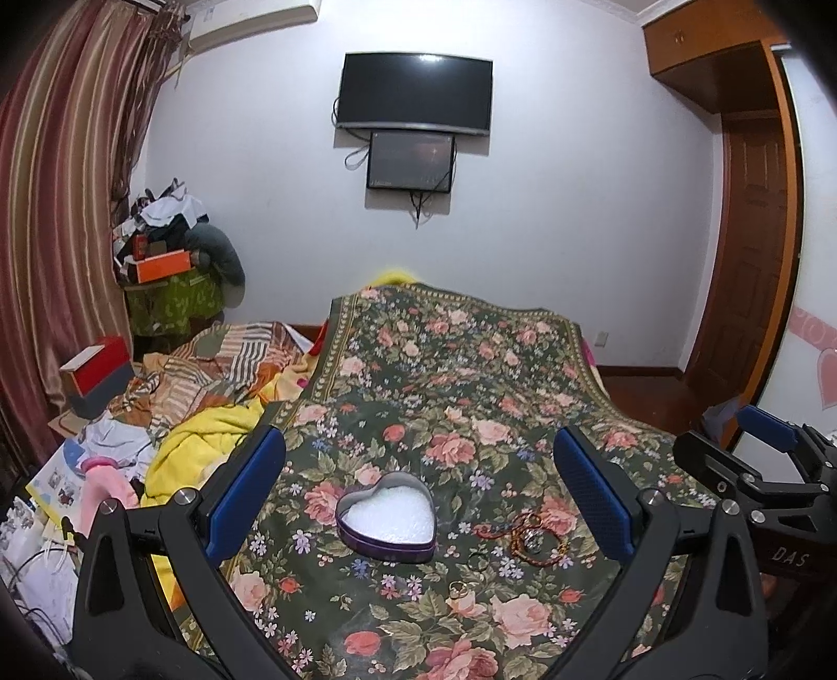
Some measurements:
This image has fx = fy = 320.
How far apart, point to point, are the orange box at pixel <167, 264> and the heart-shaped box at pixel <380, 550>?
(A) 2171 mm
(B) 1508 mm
B
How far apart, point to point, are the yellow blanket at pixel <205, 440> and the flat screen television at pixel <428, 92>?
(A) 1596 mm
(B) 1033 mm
A
